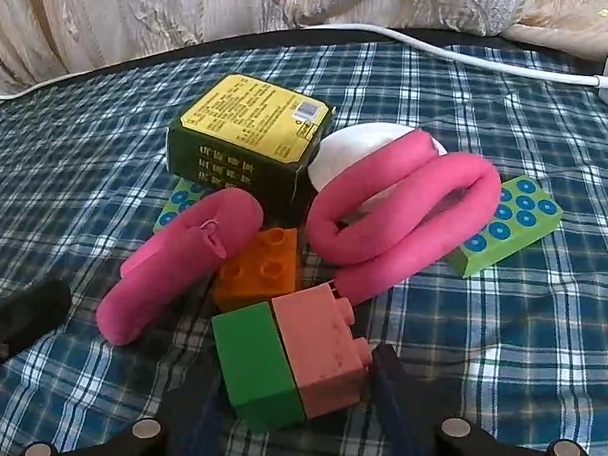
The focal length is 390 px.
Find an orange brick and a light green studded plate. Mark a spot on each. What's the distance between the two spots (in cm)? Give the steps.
Orange brick: at (260, 268), depth ≈ 14.3 cm
Light green studded plate: at (508, 225), depth ≈ 14.5 cm
Difference across the image ≈ 10.3 cm
Depth difference = 14.5 − 14.3 = 0.2 cm
Total distance = √(difference across the image² + depth difference²) = √(10.3² + 0.2²) = 10.3 cm
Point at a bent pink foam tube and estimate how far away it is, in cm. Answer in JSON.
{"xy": [402, 215], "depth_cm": 13.4}
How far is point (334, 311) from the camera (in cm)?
11.5
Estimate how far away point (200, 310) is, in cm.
15.8
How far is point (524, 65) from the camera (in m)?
0.264
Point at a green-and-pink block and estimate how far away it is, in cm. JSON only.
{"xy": [293, 357], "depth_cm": 10.6}
